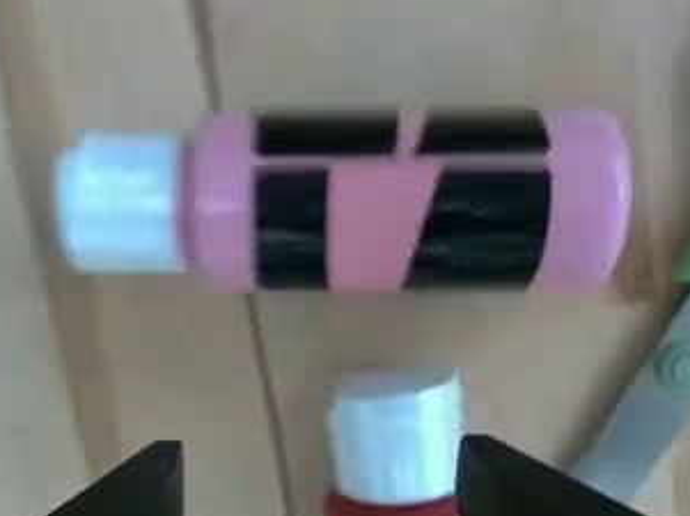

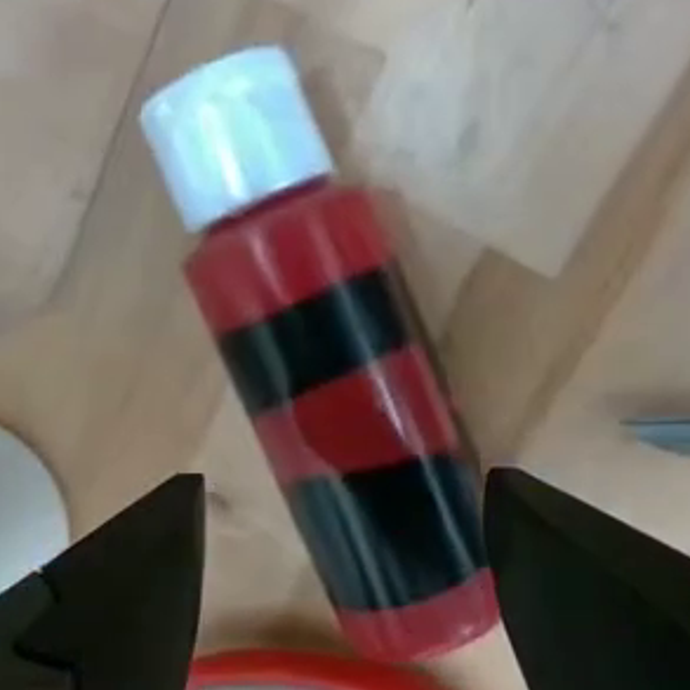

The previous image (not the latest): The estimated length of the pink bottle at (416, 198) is 100 millimeters.
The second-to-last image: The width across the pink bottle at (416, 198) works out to 31 millimeters.
